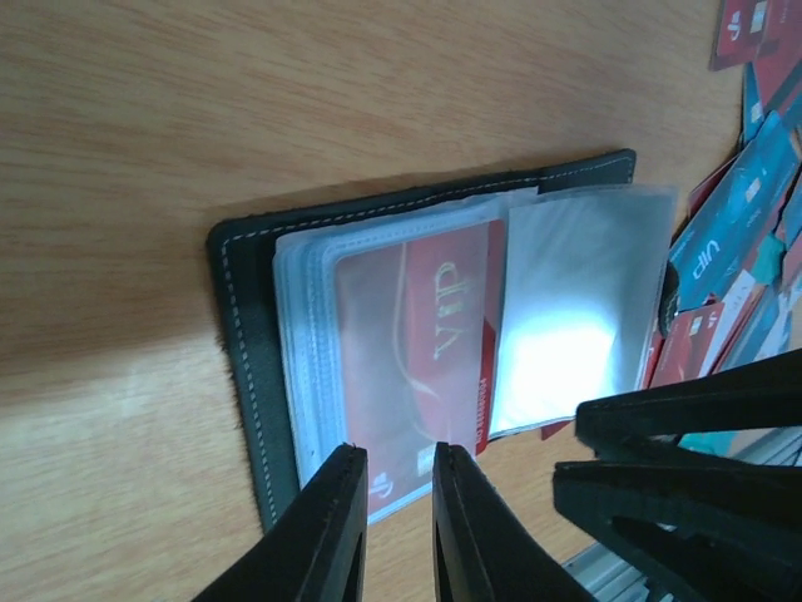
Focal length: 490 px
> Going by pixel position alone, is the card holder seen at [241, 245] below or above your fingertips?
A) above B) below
A
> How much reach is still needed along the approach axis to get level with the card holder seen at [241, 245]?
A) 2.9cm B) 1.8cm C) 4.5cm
A
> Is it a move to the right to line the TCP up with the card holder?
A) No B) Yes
A
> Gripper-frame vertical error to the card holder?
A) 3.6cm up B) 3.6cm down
A
